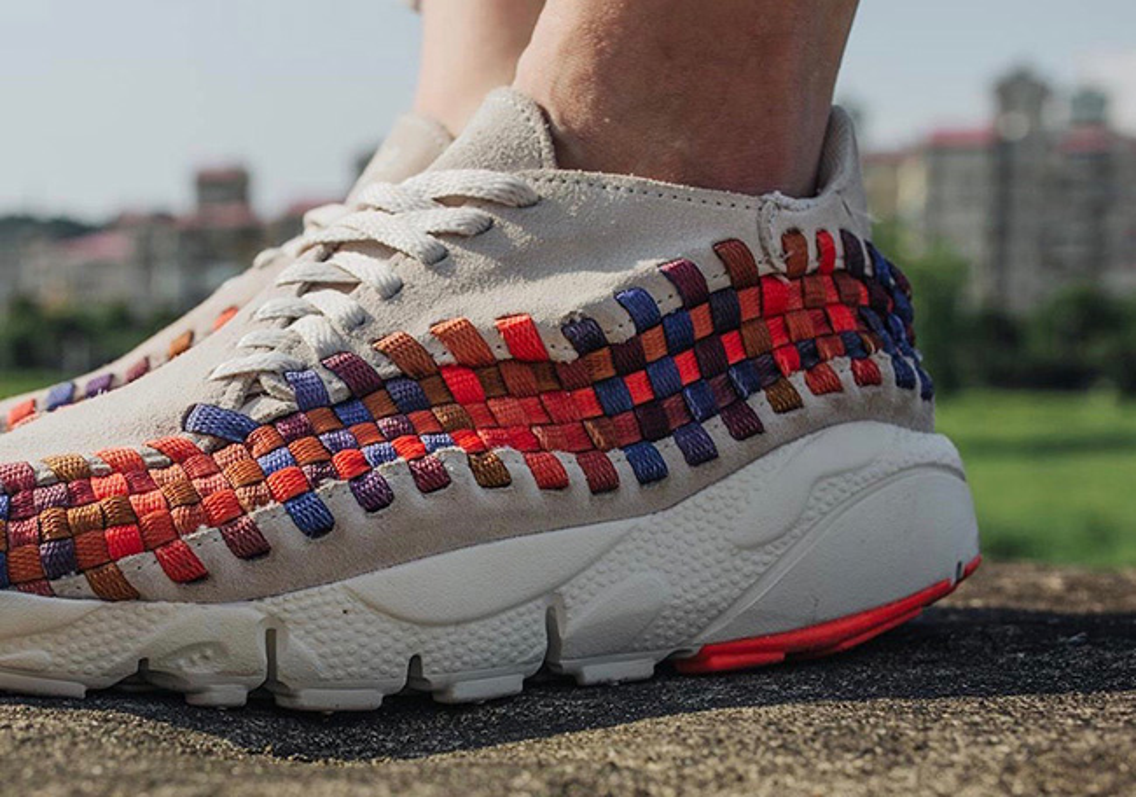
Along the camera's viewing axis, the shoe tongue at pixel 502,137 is 0.506 meters out.
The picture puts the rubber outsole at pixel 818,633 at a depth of 0.507 meters.
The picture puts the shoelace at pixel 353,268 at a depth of 0.499 meters.
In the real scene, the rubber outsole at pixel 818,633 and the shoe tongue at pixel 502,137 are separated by 0.152 meters, point to point.
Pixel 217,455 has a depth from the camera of 0.464 meters.
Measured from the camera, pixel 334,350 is 0.480 meters away.
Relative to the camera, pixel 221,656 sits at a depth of 0.448 meters.
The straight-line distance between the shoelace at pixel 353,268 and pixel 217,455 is 0.065 meters.
